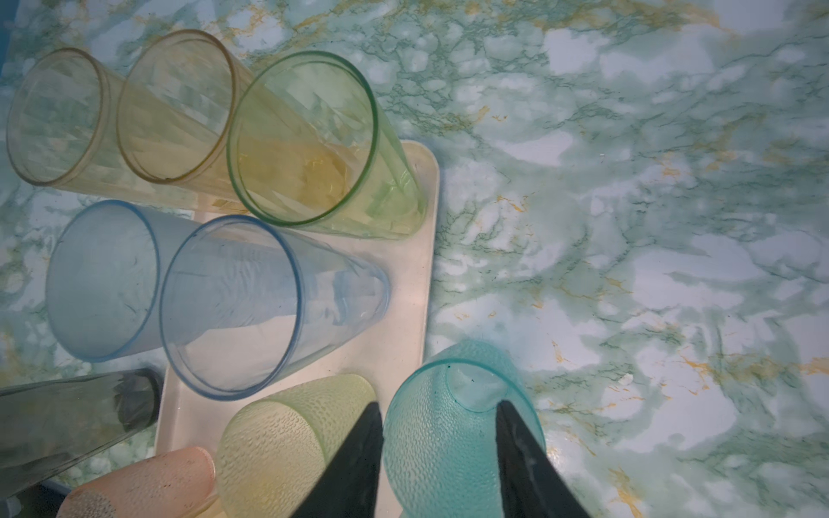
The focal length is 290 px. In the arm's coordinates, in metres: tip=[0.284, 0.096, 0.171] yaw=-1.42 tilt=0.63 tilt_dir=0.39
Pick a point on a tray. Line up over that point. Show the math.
Tray: pixel (384, 353)
Going straight down, the gripper lands at: (463, 344)
Offset right in the picture ≈ -0.072 m
Offset up in the picture ≈ -0.010 m
Picture right, in the arm's axes = (cos(yaw), sin(yaw)) = (cos(-1.42), sin(-1.42)) = (0.150, -0.989)
Picture up, in the arm's axes = (-sin(yaw), cos(yaw)) = (0.989, 0.150)
Move = offset right · picture right + offset up · picture up = -0.072 · (0.150, -0.989) + (-0.010) · (0.989, 0.150) = (-0.021, 0.070) m
New position = tip + move = (0.284, 0.096) + (-0.021, 0.070) = (0.263, 0.166) m
Distance to move = √((-0.021)² + 0.070²) = 0.073 m
Lined up to begin with (within 0.02 m)? 0.073 ≥ 0.02, so no
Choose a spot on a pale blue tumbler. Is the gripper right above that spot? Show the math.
Pale blue tumbler: pixel (116, 247)
Going straight down, the gripper lands at: (463, 344)
Offset right in the picture ≈ -0.199 m
Offset up in the picture ≈ 0.064 m
Picture right, in the arm's axes = (cos(yaw), sin(yaw)) = (cos(-1.42), sin(-1.42)) = (0.150, -0.989)
Picture up, in the arm's axes = (-sin(yaw), cos(yaw)) = (0.989, 0.150)
Move = offset right · picture right + offset up · picture up = -0.199 · (0.150, -0.989) + 0.064 · (0.989, 0.150) = (0.033, 0.206) m
New position = tip + move = (0.284, 0.096) + (0.033, 0.206) = (0.317, 0.302) m
Distance to move = √(0.033² + 0.206²) = 0.209 m
Lined up (within 0.02 m)? 0.209 ≥ 0.02, so no
